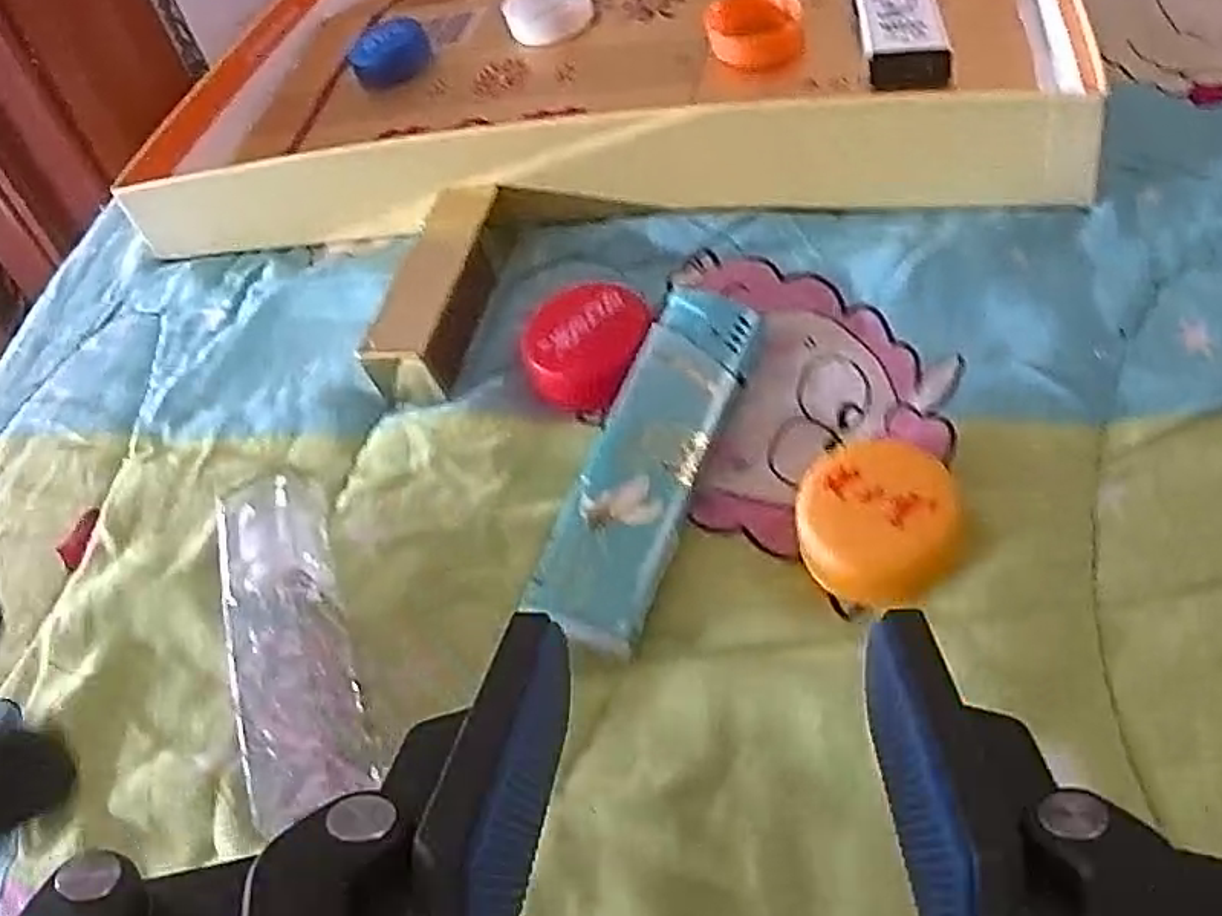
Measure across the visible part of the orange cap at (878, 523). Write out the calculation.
Actual span: about 2.9 cm
Edges: (796, 523), (961, 523)
Span in the image = 961 - 796 = 165 px
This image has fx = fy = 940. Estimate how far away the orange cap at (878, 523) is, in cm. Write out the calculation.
Distance from the camera = focal length * actual span / span in the image = 940 * 2.9 / 165 = 16.5 cm
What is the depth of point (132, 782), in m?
0.160
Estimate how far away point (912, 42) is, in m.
0.255
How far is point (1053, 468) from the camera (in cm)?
17.4
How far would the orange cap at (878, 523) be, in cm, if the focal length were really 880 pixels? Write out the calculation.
Distance from the camera = focal length * actual span / span in the image = 880 * 2.9 / 165 = 15.5 cm
